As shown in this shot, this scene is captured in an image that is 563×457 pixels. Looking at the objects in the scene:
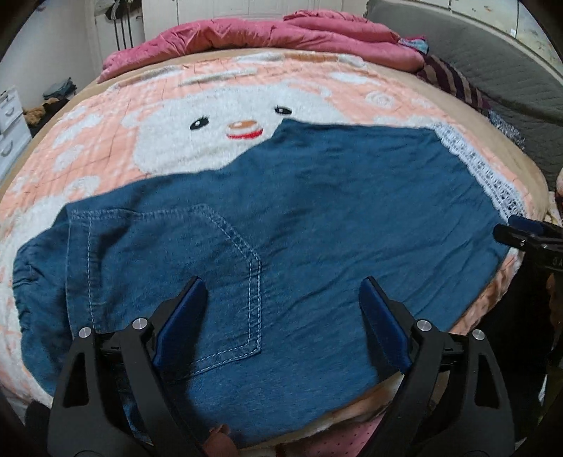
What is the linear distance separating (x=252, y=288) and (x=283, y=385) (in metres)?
0.055

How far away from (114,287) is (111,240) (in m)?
0.028

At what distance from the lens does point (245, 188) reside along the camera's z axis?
0.152 meters

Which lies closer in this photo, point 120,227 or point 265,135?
point 120,227

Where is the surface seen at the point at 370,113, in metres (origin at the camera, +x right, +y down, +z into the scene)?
(0.146, -0.182, 0.300)

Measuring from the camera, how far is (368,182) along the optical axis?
0.173m

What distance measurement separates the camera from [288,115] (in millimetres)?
269

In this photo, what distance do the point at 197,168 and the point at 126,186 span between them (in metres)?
0.076

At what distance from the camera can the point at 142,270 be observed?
0.100m

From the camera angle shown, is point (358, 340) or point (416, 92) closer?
point (358, 340)

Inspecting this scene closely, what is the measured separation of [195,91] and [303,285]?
0.380 m

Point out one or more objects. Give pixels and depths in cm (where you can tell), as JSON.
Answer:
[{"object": "pants", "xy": [282, 218], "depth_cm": 14.2}, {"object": "back pocket", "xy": [211, 267], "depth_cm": 11.6}, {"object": "pink blanket", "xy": [106, 116]}]

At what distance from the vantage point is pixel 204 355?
3.41 inches

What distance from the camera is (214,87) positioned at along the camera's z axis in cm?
33.4

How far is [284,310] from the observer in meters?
0.108

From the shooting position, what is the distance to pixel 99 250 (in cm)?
8.8

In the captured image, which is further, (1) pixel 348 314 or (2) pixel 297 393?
(1) pixel 348 314

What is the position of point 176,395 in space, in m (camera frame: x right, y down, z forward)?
(-0.051, 0.082, 0.070)
